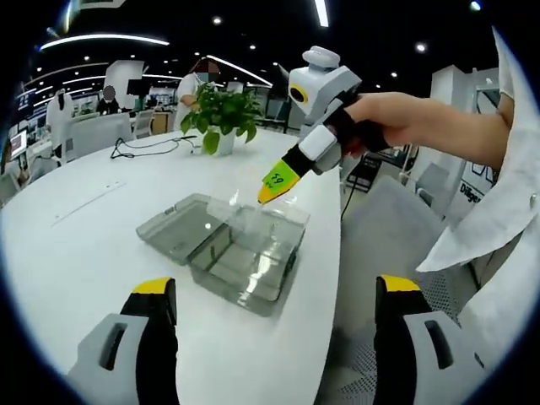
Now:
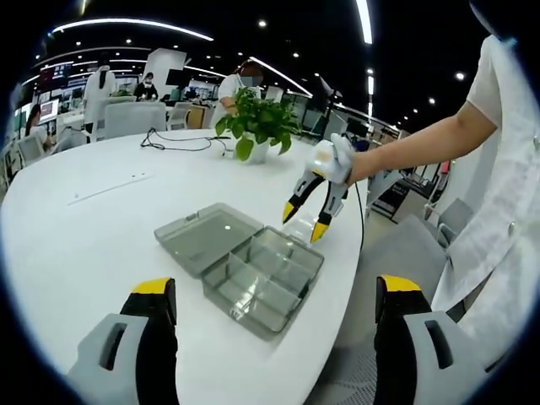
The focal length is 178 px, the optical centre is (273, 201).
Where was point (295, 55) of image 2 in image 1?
[252, 47]
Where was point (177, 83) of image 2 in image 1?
[138, 93]
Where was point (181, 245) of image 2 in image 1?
[164, 238]
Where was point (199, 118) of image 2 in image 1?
[163, 124]
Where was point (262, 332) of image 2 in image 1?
[258, 307]
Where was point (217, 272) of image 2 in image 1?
[203, 256]
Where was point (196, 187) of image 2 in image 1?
[170, 185]
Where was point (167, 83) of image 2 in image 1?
[128, 93]
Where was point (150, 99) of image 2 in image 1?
[113, 112]
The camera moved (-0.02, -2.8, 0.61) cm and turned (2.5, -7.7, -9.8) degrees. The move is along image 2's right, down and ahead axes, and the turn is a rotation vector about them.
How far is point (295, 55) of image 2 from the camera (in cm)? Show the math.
Same point in image 1: (252, 47)
Lens distortion: too large to triangulate
Depth ≈ 330.1 cm
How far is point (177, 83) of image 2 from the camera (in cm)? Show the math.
Same point in image 1: (138, 93)
Lens distortion: too large to triangulate
Depth ≈ 271.8 cm
